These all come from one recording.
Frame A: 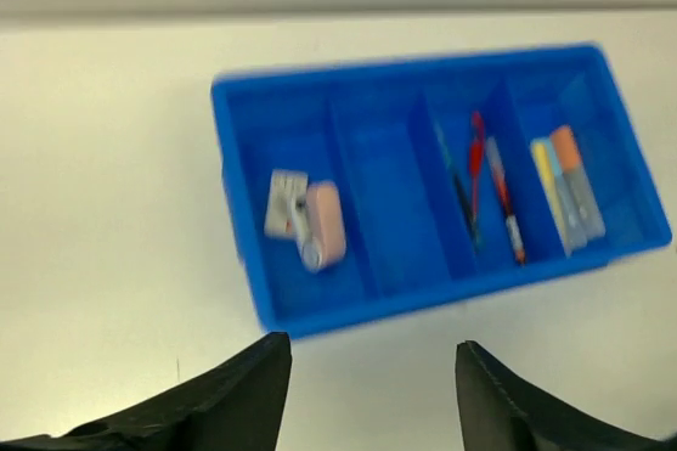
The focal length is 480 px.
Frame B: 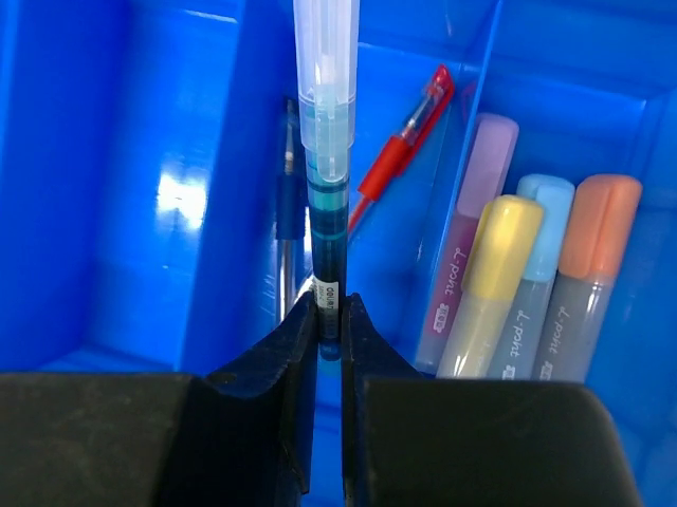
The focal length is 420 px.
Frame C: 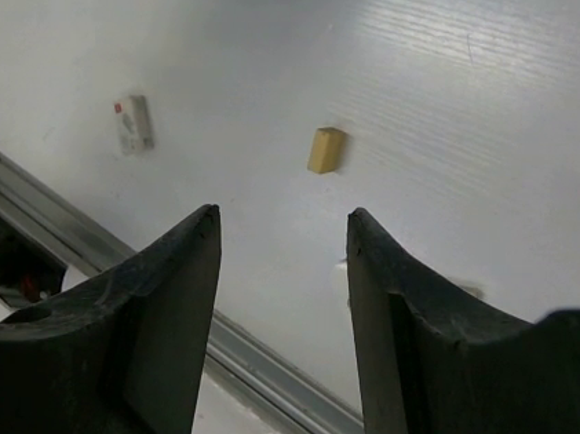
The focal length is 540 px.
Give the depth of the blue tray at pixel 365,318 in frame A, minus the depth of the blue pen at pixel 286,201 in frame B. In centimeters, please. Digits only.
14.1

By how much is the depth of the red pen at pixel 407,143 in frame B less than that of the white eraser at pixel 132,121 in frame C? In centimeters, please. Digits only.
33.9

